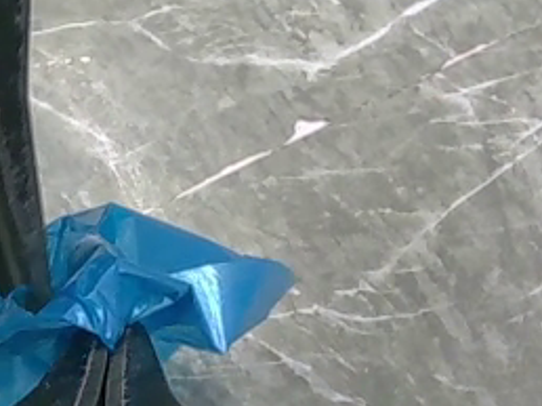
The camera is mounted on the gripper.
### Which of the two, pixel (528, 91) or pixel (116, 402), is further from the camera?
Pixel (528, 91)

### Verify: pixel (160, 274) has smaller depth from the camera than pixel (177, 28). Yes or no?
Yes

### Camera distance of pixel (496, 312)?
~18.8 inches

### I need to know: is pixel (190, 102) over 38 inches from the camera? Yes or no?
No

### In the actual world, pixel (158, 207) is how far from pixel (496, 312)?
~7.7 inches

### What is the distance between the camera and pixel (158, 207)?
~18.4 inches

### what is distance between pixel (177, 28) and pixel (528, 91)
~8.3 inches

